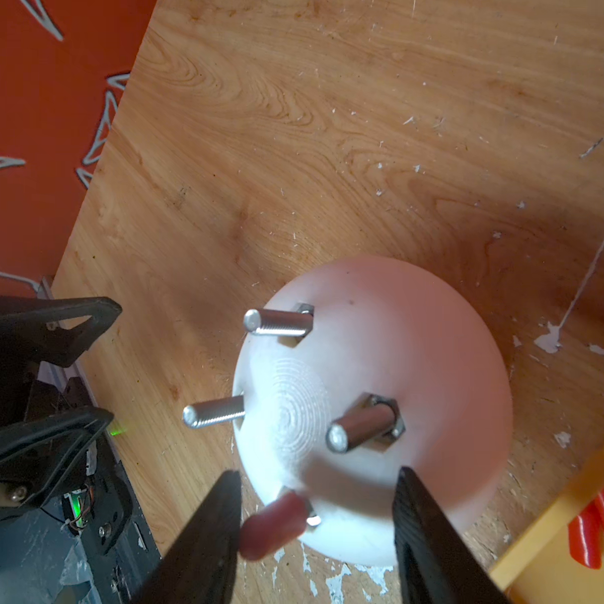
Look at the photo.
In the gripper's forward direction, the gap from the tips to the white dome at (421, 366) measures 1 in.
Aligning the TCP with the blurry red sleeve requires a shift to the left.
In the gripper frame, the vertical correction needed to align with the white dome is 1 in up.
The white dome lies to the gripper's right.
